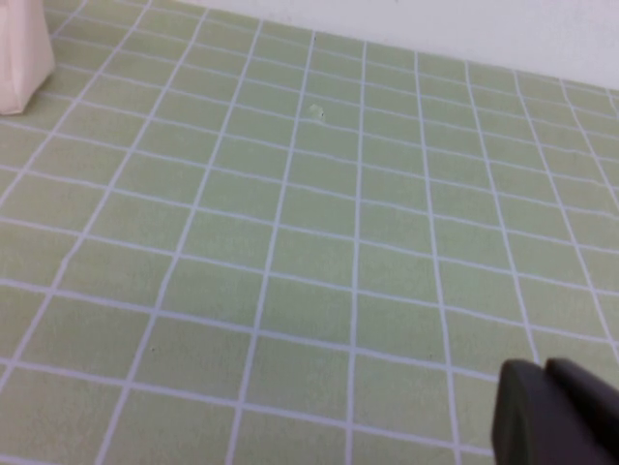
The straight-line distance between the surface at (76, 28) and the pencil case at (21, 53) is 0.129 m.
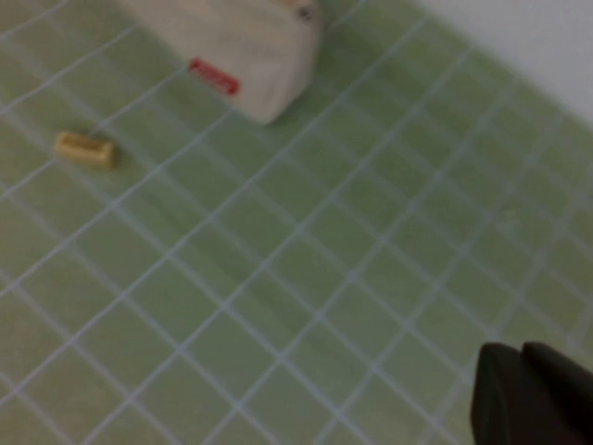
The straight-line distance between the pencil case at (250, 66) and the eraser at (83, 149) is 0.126 m.
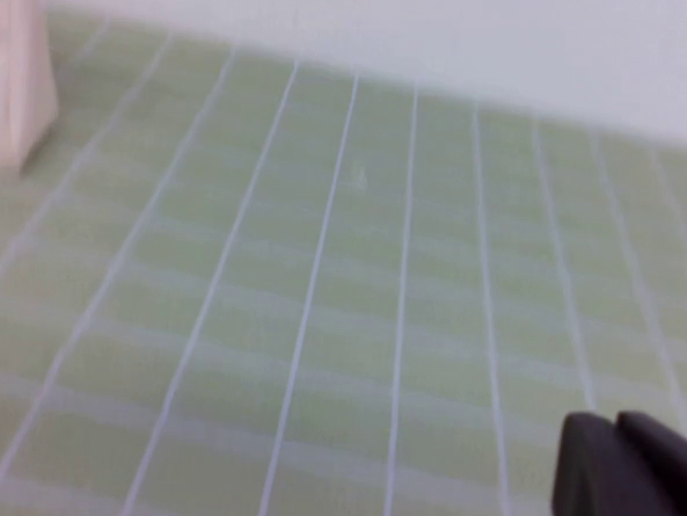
The straight-line distance between the case at (4, 80) and the surface at (199, 310) is 0.156 m.
